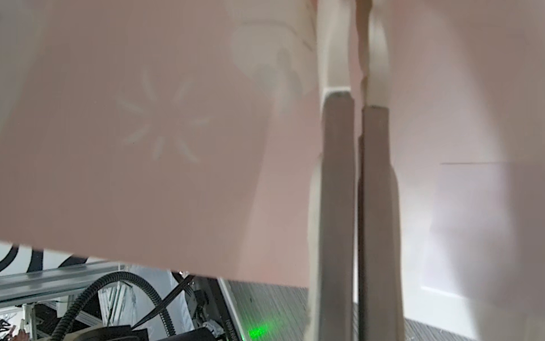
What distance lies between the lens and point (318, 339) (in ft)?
0.243

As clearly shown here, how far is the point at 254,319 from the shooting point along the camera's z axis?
0.367 metres

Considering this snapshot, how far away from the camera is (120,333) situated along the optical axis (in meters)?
0.350

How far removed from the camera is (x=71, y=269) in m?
0.711

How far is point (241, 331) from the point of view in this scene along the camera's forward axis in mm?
387

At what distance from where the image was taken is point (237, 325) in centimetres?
39.2
